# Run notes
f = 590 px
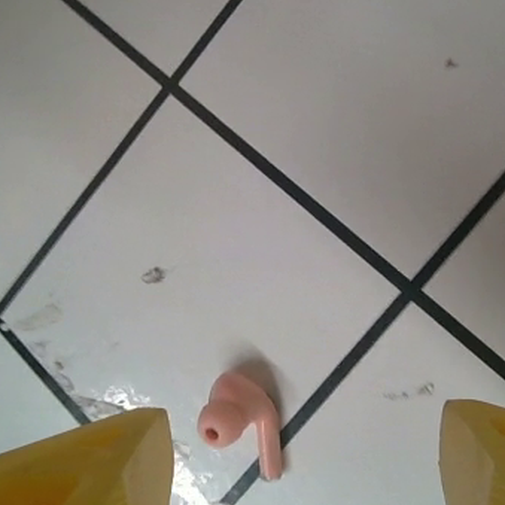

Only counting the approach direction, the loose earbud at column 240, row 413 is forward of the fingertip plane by 52 mm.
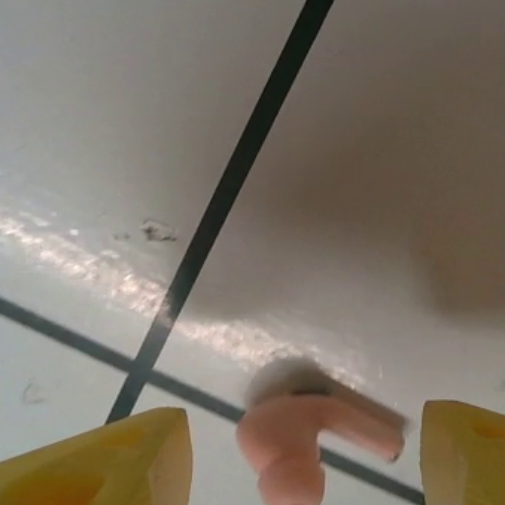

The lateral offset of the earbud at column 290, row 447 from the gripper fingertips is 2 mm to the left.
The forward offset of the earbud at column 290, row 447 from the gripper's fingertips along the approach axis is 9 mm.
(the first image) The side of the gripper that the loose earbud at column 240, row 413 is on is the left.
